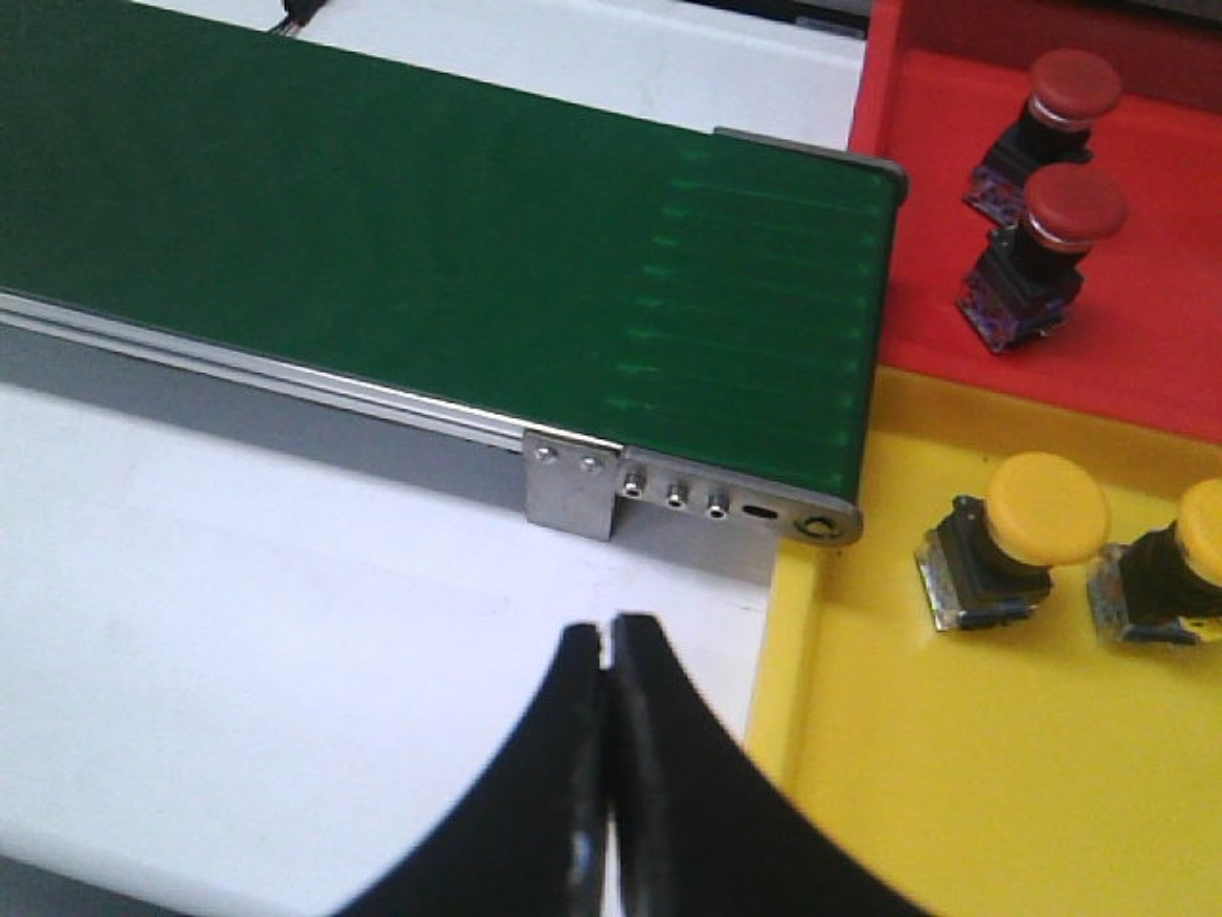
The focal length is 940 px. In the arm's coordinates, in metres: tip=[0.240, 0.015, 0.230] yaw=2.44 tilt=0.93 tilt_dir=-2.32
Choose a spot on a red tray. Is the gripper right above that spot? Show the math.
Red tray: at (1135, 358)
Spot straight below the gripper: (589, 906)
Offset right in the image ≈ 0.234 m
Offset up in the image ≈ 0.210 m
Image right, in the arm's axes = (cos(yaw), sin(yaw)) = (cos(2.44), sin(2.44)) = (-0.764, 0.645)
Image up, in the arm's axes = (-sin(yaw), cos(yaw)) = (-0.645, -0.764)
Move = offset right * image right + offset up * image up = 0.234 * (-0.764, 0.645) + 0.210 * (-0.645, -0.764) = (-0.314, -0.010) m
New position = tip + move = (0.240, 0.015) + (-0.314, -0.010) = (-0.074, 0.005) m
Length of the move = sqrt((-0.314)^2 + (-0.010)^2) = 0.314 m
Lined up (within 0.02 m)? 0.314 >= 0.02, so no
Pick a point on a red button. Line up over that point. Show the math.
Red button: at (1075, 85)
Spot straight below the gripper: (589, 906)
Offset right in the image ≈ 0.195 m
Offset up in the image ≈ 0.289 m
Image right, in the arm's axes = (cos(yaw), sin(yaw)) = (cos(2.44), sin(2.44)) = (-0.764, 0.645)
Image up, in the arm's axes = (-sin(yaw), cos(yaw)) = (-0.645, -0.764)
Move = offset right * image right + offset up * image up = 0.195 * (-0.764, 0.645) + 0.289 * (-0.645, -0.764) = (-0.335, -0.095) m
New position = tip + move = (0.240, 0.015) + (-0.335, -0.095) = (-0.095, -0.080) m
Length of the move = sqrt((-0.335)^2 + (-0.095)^2) = 0.348 m
Lined up before moving (within 0.02 m)? 0.348 >= 0.02, so no
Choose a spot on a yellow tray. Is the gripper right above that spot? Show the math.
Yellow tray: at (1024, 768)
Spot straight below the gripper: (589, 906)
Offset right in the image ≈ 0.148 m
Offset up in the image ≈ 0.041 m
Image right, in the arm's axes = (cos(yaw), sin(yaw)) = (cos(2.44), sin(2.44)) = (-0.764, 0.645)
Image up, in the arm's axes = (-sin(yaw), cos(yaw)) = (-0.645, -0.764)
Move = offset right * image right + offset up * image up = 0.148 * (-0.764, 0.645) + 0.041 * (-0.645, -0.764) = (-0.140, 0.064) m
New position = tip + move = (0.240, 0.015) + (-0.140, 0.064) = (0.100, 0.079) m
Length of the move = sqrt((-0.140)^2 + 0.064^2) = 0.154 m
Lined up (within 0.02 m)? 0.154 >= 0.02, so no
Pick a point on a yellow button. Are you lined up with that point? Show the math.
Yellow button: at (1045, 507)
Spot straight below the gripper: (589, 906)
Offset right in the image ≈ 0.137 m
Offset up in the image ≈ 0.100 m
Image right, in the arm's axes = (cos(yaw), sin(yaw)) = (cos(2.44), sin(2.44)) = (-0.764, 0.645)
Image up, in the arm's axes = (-sin(yaw), cos(yaw)) = (-0.645, -0.764)
Move = offset right * image right + offset up * image up = 0.137 * (-0.764, 0.645) + 0.100 * (-0.645, -0.764) = (-0.169, 0.012) m
New position = tip + move = (0.240, 0.015) + (-0.169, 0.012) = (0.071, 0.027) m
Length of the move = sqrt((-0.169)^2 + 0.012^2) = 0.169 m
Lined up (within 0.02 m)? 0.169 >= 0.02, so no
